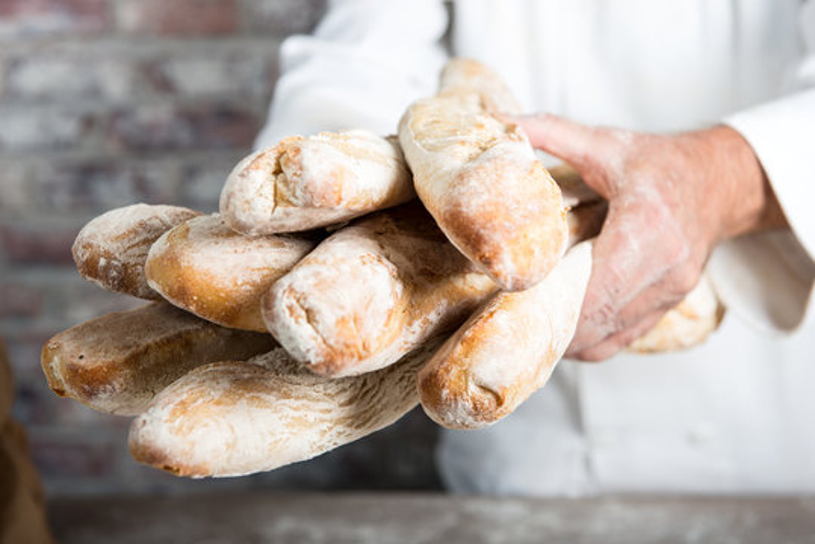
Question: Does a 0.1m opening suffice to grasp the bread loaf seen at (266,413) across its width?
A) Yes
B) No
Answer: A

